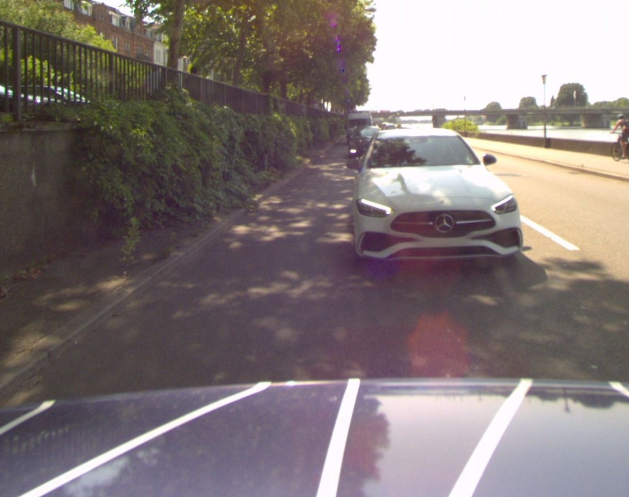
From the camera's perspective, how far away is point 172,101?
902 cm

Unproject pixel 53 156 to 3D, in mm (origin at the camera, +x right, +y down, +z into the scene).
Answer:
(-2832, -1015, 5717)

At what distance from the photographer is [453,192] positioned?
5.74 meters

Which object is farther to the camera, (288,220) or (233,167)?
(233,167)

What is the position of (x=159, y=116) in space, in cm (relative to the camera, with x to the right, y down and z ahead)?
(-232, -198, 761)

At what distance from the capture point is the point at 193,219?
8278 mm

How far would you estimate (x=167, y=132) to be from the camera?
303 inches

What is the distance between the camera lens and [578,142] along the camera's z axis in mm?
21973

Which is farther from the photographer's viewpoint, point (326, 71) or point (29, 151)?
point (326, 71)

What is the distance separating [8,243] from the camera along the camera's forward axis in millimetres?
5151

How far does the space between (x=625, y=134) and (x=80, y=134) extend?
16.8m

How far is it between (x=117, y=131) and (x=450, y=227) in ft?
13.3

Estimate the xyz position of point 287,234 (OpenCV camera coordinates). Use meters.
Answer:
(-0.40, -0.25, 8.18)

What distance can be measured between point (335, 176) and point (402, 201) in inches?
430

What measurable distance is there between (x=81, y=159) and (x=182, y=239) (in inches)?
75.2

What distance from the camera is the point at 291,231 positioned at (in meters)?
8.29

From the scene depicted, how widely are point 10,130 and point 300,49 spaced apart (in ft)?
96.4

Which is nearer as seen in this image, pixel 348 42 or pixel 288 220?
pixel 288 220

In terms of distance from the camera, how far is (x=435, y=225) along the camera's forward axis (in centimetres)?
540

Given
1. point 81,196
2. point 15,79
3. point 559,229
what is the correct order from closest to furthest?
point 15,79
point 81,196
point 559,229

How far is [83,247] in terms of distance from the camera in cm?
648

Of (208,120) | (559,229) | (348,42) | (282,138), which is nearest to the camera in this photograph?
(559,229)

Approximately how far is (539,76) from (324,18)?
1214cm
